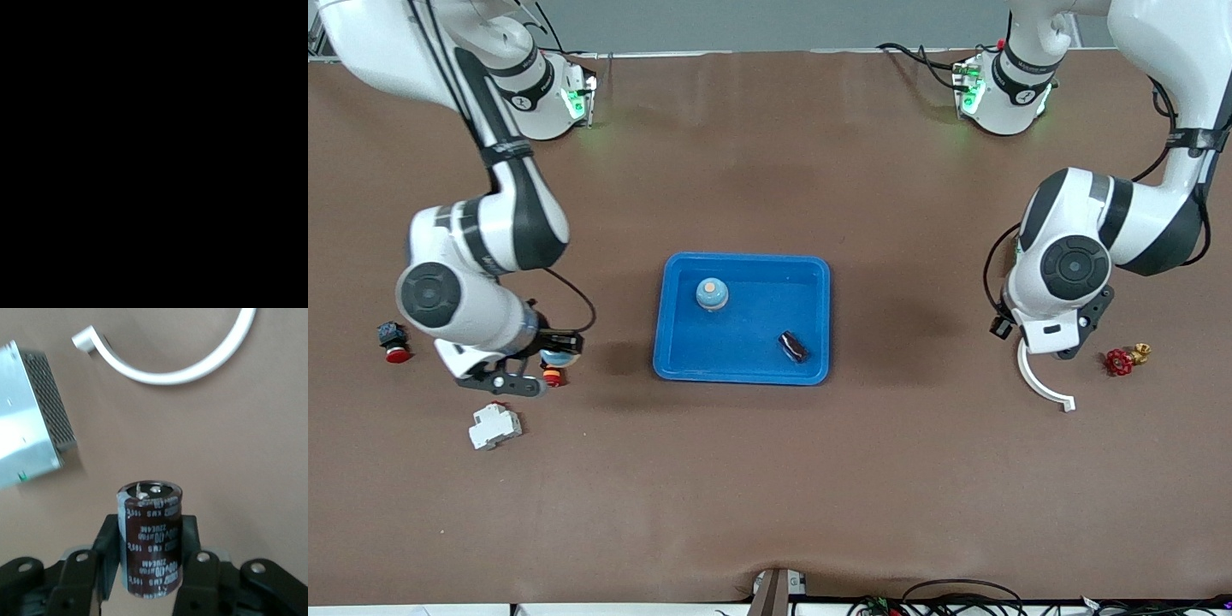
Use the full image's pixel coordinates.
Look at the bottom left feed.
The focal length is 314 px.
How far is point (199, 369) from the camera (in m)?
0.268
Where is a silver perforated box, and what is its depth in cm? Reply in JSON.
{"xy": [12, 416], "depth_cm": 31.6}
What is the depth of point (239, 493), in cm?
29.1
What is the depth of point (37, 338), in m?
0.340
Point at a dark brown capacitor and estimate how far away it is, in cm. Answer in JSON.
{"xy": [149, 535], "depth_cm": 13.4}
